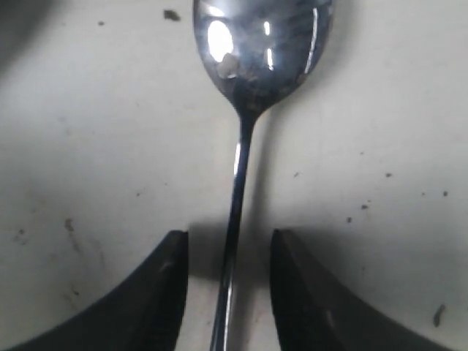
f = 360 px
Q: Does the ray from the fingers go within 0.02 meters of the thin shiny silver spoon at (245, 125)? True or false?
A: False.
